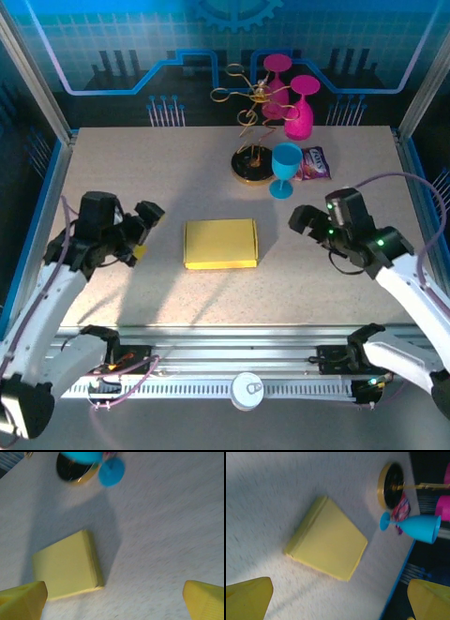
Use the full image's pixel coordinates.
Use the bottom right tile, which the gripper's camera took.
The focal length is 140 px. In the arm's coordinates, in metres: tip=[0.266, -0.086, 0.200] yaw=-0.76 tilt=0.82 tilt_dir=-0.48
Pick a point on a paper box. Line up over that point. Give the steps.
Paper box: at (327, 541)
Where the gripper would land: (258, 535)
Offset right in the image ≈ 0.123 m
Offset up in the image ≈ -0.031 m
Image right, in the arm's axes = (cos(yaw), sin(yaw)) = (cos(-0.76), sin(-0.76)) = (0.725, -0.689)
Image up, in the arm's axes = (-sin(yaw), cos(yaw)) = (0.689, 0.725)
Move = offset right × image right + offset up × image up = 0.123 × (0.725, -0.689) + (-0.031) × (0.689, 0.725) = (0.068, -0.107) m
Target = tip + move = (0.266, -0.086) + (0.068, -0.107) = (0.334, -0.193) m
Distance to move = √(0.068² + (-0.107)²) = 0.127 m
Lined up before the move (within 0.02 m)? 0.127 ≥ 0.02, so no
